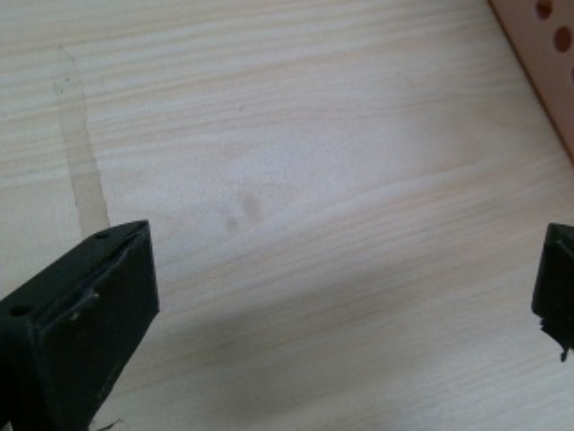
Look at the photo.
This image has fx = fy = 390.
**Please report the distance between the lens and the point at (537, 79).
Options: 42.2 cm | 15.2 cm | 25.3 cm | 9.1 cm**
15.2 cm

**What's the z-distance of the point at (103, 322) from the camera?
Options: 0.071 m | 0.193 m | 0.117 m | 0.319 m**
0.071 m

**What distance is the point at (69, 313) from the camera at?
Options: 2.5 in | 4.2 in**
2.5 in

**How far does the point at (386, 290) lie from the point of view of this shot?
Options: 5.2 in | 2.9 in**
5.2 in

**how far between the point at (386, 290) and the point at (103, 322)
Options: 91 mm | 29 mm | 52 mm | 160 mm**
91 mm

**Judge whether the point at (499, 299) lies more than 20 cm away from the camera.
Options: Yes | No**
No

